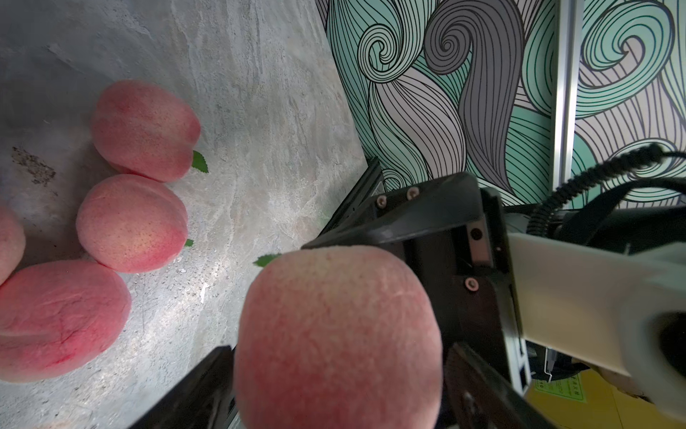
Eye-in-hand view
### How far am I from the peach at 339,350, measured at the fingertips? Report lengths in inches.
1.3 inches.

